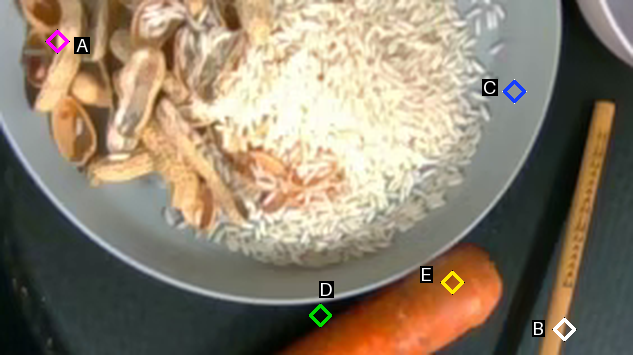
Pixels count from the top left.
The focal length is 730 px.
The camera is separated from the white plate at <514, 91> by 26.1 cm.
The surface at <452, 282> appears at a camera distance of 25.1 cm.
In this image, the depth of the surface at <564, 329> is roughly 27.0 cm.
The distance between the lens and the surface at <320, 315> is 27.7 cm.
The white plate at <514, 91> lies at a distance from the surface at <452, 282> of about 7.4 cm.
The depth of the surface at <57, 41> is 24.7 cm.
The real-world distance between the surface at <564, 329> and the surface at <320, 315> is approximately 9.5 cm.
